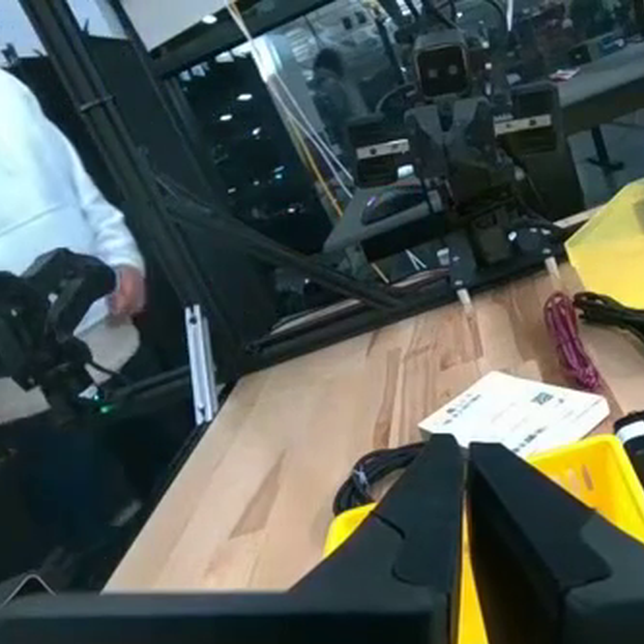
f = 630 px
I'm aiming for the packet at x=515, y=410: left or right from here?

right

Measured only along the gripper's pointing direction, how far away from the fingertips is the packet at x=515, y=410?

33.0 centimetres

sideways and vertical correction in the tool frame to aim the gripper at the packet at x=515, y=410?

right by 6.9 centimetres, then down by 15.1 centimetres

